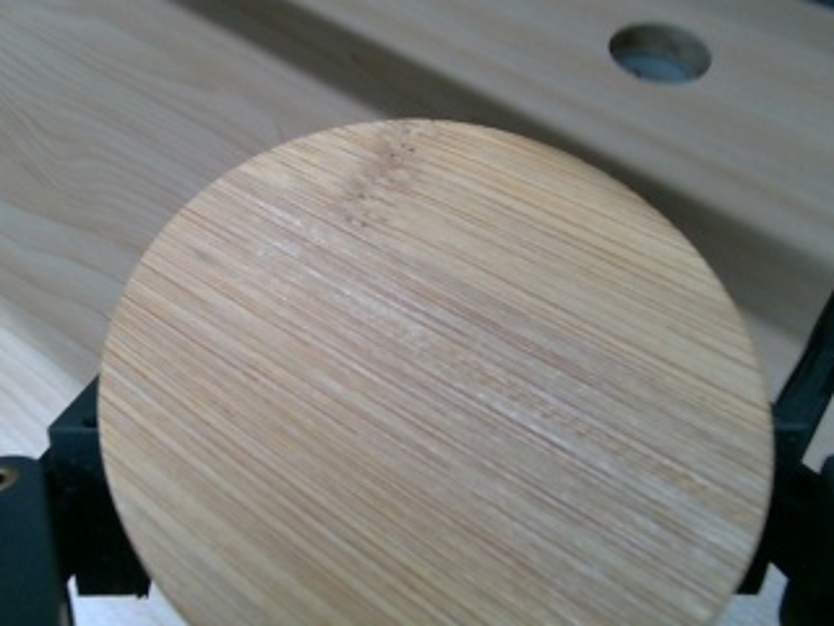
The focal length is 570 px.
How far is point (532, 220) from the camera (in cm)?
7.5
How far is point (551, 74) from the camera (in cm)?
35.1
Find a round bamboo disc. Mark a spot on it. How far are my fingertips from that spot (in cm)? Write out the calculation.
Where the fingertips would meet: at (382, 345), depth ~ 11.2 cm
Round bamboo disc: at (439, 379), depth ~ 6.7 cm
Forward = object depth - fingertip depth = 6.7 - 11.2 = -4.5 cm
Right of the fingertips ~ 0.3 cm
Down from the fingertips ~ 0.1 cm
Distance = sqrt(forward**2 + right**2 + down**2) = sqrt((-4.5)**2 + 0.3**2 + 0.1**2) = 4.5 cm
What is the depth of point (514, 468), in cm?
6.2
